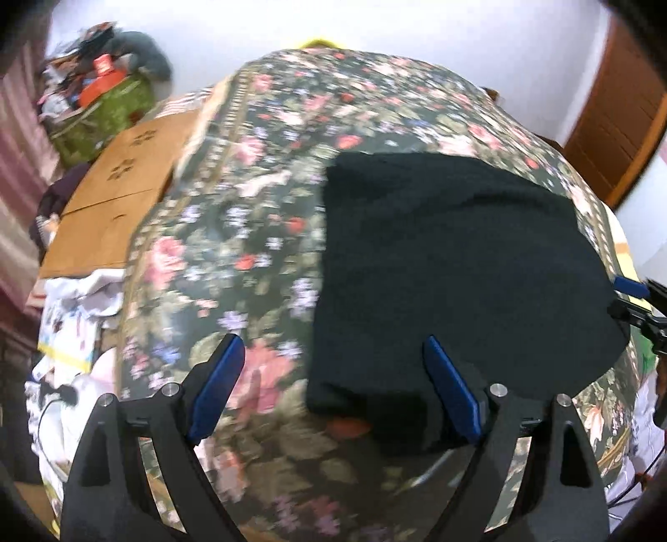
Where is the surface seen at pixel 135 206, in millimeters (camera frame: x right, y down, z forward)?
(-349, -109, 338)

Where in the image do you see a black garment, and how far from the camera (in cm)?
(450, 267), 14.0 cm

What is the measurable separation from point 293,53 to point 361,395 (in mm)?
770

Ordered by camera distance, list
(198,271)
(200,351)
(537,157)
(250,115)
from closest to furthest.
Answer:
(200,351)
(198,271)
(537,157)
(250,115)

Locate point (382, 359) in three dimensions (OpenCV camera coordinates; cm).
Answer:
(2.3, 4.4, 11.7)

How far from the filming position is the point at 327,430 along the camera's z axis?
0.388 ft

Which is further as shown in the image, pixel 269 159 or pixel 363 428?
pixel 269 159

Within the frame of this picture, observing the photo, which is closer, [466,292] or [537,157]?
[466,292]

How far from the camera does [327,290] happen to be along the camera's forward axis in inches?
5.76

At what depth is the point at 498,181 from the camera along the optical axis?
18.5cm

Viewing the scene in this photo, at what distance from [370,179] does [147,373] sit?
25.3 centimetres

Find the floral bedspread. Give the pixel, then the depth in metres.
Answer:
(250, 234), 0.246 metres

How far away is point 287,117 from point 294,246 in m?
0.377

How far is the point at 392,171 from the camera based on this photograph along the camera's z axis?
0.606 ft

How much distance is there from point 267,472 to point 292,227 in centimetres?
19.0

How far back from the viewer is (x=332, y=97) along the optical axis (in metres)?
0.459

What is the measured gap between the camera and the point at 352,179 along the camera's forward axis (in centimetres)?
19.1

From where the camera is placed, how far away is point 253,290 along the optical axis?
0.210 metres

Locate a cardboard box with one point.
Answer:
(113,200)

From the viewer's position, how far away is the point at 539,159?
0.300 metres

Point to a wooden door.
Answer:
(617, 125)
